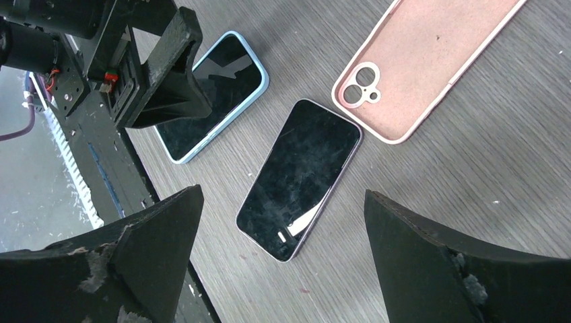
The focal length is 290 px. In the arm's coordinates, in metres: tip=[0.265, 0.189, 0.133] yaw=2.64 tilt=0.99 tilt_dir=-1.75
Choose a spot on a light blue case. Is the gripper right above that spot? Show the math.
Light blue case: at (264, 83)
Spot straight below the gripper: (342, 185)
Gap right in the image ≈ -0.074 m
Gap up in the image ≈ 0.097 m
Image right, in the arm's axes = (cos(yaw), sin(yaw)) = (cos(2.64), sin(2.64)) = (-0.877, 0.481)
Image up, in the arm's axes = (-sin(yaw), cos(yaw)) = (-0.481, -0.877)
Move = gap right × image right + gap up × image up = -0.074 × (-0.877, 0.481) + 0.097 × (-0.481, -0.877) = (0.018, -0.121) m
Goal = tip + move = (0.265, 0.189) + (0.018, -0.121) = (0.283, 0.068) m
Length of the move = √(0.018² + (-0.121)²) = 0.122 m
Lined up (within 0.02 m)? 0.122 ≥ 0.02, so no
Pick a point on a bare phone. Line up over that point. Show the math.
Bare phone: at (318, 140)
Spot straight below the gripper: (342, 185)
Gap right in the image ≈ -0.020 m
Gap up in the image ≈ 0.039 m
Image right, in the arm's axes = (cos(yaw), sin(yaw)) = (cos(2.64), sin(2.64)) = (-0.877, 0.481)
Image up, in the arm's axes = (-sin(yaw), cos(yaw)) = (-0.481, -0.877)
Move = gap right × image right + gap up × image up = -0.020 × (-0.877, 0.481) + 0.039 × (-0.481, -0.877) = (-0.001, -0.044) m
Goal = tip + move = (0.265, 0.189) + (-0.001, -0.044) = (0.264, 0.145) m
Length of the move = √((-0.001)² + (-0.044)²) = 0.044 m
Already lined up (within 0.02 m)? 0.044 ≥ 0.02, so no
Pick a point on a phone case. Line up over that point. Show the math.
Phone case: at (429, 38)
Spot straight below the gripper: (342, 185)
Gap right in the image ≈ 0.071 m
Gap up in the image ≈ 0.115 m
Image right, in the arm's axes = (cos(yaw), sin(yaw)) = (cos(2.64), sin(2.64)) = (-0.877, 0.481)
Image up, in the arm's axes = (-sin(yaw), cos(yaw)) = (-0.481, -0.877)
Move = gap right × image right + gap up × image up = 0.071 × (-0.877, 0.481) + 0.115 × (-0.481, -0.877) = (-0.118, -0.067) m
Goal = tip + move = (0.265, 0.189) + (-0.118, -0.067) = (0.147, 0.122) m
Length of the move = √((-0.118)² + (-0.067)²) = 0.136 m
Already lined up (within 0.02 m)? 0.136 ≥ 0.02, so no
